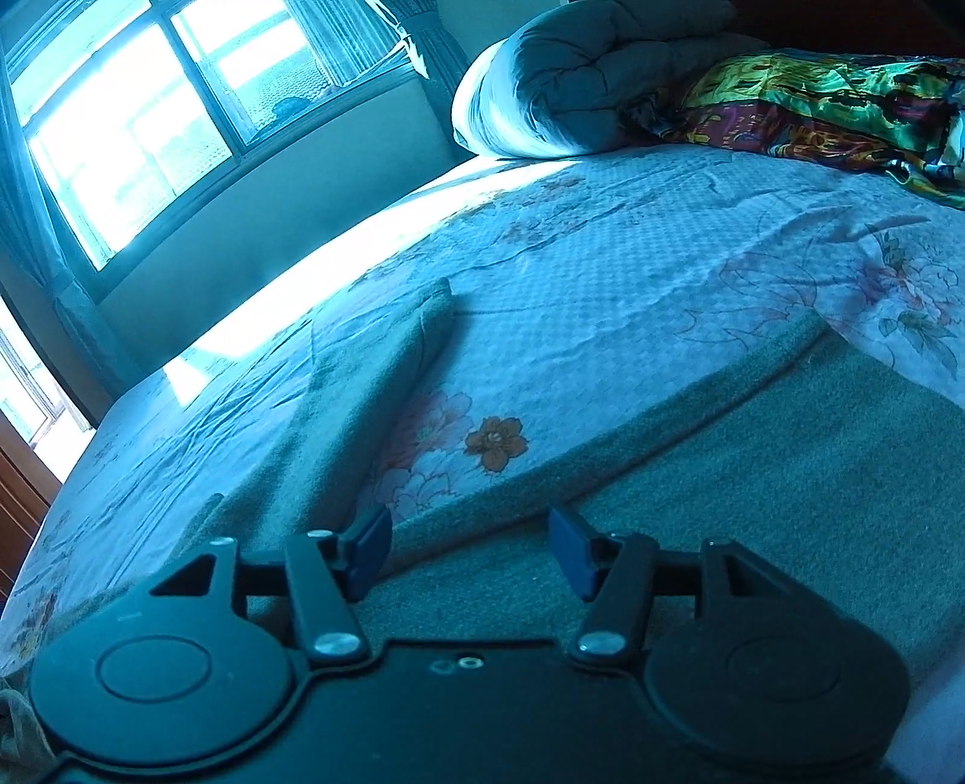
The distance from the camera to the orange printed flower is 20.7 cm.
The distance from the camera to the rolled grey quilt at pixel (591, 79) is 52.2 cm.
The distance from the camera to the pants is 13.1 cm.
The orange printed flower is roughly 2.6 cm across.
